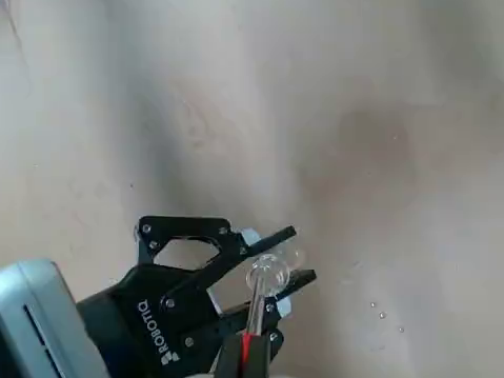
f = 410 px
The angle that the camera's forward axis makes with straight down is 30°.
